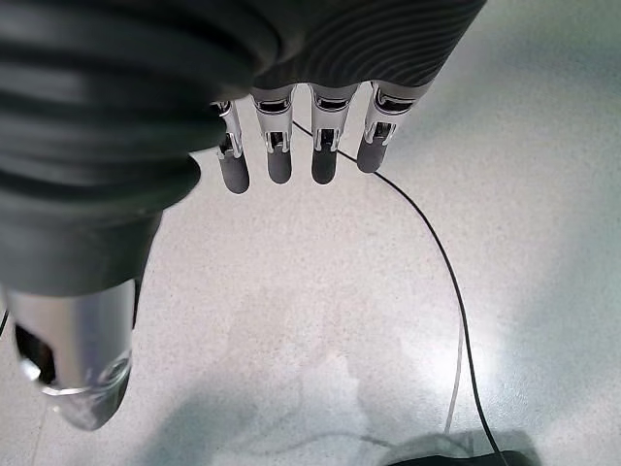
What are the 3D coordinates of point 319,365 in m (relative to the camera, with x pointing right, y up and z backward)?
(0.040, -0.196, -0.505)

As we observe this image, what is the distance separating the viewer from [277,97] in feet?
0.395

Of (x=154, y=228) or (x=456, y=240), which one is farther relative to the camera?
(x=456, y=240)

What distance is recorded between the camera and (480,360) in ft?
1.531

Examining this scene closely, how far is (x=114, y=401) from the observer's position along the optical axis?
77 mm

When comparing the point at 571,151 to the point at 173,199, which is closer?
the point at 173,199

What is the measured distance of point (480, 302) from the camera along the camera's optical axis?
493 mm

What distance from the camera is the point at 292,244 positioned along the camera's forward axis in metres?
0.580

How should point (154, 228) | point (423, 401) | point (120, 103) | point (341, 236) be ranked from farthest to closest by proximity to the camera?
point (341, 236)
point (423, 401)
point (154, 228)
point (120, 103)

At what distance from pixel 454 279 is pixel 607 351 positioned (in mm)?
224

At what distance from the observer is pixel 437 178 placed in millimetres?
569

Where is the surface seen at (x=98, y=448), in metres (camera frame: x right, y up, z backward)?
(-0.329, -0.337, -0.513)

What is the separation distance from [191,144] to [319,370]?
501mm

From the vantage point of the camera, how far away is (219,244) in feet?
1.988

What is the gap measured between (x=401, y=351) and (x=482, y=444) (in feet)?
0.514

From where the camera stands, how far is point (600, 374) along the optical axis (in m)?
0.431

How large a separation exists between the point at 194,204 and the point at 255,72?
616 millimetres

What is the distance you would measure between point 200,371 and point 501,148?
26.35 inches

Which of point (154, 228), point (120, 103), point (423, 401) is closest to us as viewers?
point (120, 103)

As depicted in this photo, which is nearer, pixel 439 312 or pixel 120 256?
pixel 120 256

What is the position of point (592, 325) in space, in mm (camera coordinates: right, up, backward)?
(441, -118, -452)

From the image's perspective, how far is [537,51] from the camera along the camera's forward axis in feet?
1.995

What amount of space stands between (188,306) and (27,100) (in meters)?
0.577
